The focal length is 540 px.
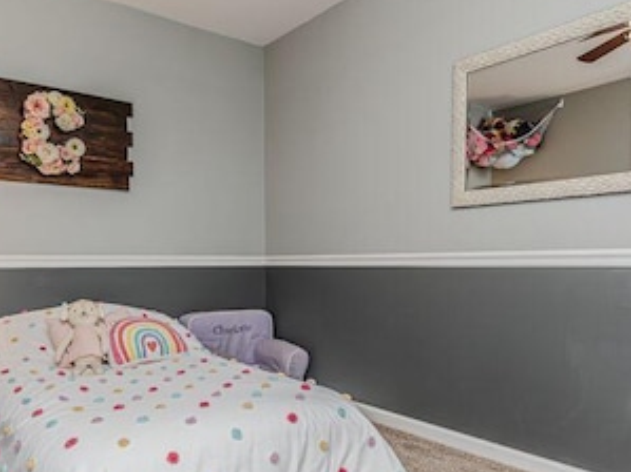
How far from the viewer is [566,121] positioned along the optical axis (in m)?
2.28

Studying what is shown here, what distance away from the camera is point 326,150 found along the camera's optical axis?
11.0 feet

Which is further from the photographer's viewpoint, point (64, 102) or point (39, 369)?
point (64, 102)

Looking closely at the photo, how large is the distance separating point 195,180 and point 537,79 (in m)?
2.05

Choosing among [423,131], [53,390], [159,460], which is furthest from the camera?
[423,131]

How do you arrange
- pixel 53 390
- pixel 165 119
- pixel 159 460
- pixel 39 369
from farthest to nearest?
pixel 165 119 > pixel 39 369 > pixel 53 390 > pixel 159 460

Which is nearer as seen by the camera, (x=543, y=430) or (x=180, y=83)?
(x=543, y=430)

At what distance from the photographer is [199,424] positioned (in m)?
1.40

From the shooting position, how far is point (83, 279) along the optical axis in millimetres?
2960

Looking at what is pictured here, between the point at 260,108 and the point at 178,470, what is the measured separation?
9.70 ft

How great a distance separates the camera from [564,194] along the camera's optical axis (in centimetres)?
225

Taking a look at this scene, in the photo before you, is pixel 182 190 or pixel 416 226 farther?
pixel 182 190

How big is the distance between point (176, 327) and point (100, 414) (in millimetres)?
1048

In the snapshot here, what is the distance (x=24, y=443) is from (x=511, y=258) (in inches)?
79.0

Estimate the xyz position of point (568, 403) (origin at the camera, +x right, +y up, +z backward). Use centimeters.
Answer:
(102, -69, -221)

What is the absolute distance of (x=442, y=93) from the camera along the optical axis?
2.73 m

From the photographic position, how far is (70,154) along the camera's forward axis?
9.50 ft

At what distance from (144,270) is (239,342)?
28.6 inches

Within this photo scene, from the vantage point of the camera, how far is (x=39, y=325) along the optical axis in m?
2.40

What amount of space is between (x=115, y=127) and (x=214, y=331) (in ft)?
4.32

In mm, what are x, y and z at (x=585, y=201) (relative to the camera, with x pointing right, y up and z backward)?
(1047, 123, -2211)

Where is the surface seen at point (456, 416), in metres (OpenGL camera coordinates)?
(0.67, -0.88, -2.59)

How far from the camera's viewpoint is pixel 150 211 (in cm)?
326
